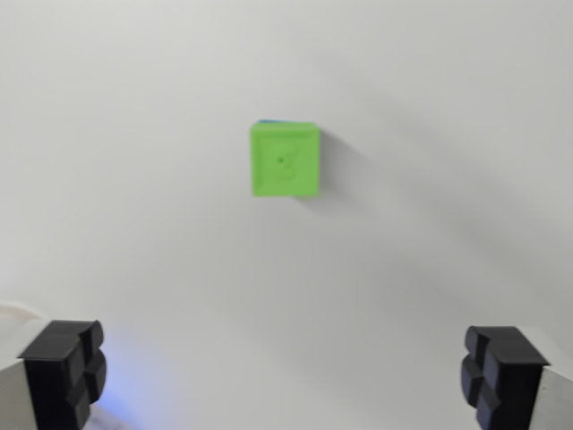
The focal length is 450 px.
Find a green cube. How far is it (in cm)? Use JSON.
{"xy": [285, 148], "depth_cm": 35.6}
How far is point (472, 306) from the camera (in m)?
0.503
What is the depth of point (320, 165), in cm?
46.1
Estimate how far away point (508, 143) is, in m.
0.455
